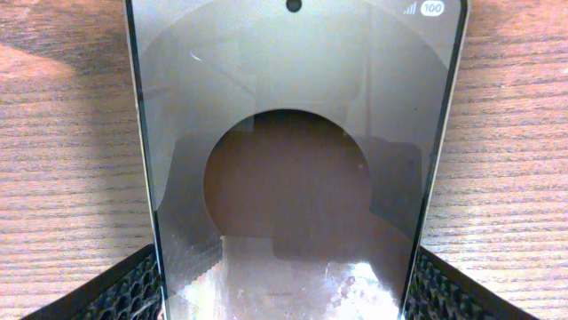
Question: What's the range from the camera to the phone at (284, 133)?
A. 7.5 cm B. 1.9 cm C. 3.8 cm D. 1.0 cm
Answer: A

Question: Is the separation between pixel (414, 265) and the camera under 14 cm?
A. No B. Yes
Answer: B

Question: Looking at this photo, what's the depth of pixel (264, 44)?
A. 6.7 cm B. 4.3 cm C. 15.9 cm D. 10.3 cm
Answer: A

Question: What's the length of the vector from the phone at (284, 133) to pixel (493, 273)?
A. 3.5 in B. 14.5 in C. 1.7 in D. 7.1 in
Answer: A

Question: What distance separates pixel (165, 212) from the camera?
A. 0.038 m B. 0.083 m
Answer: B

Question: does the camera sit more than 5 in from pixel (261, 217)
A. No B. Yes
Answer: A

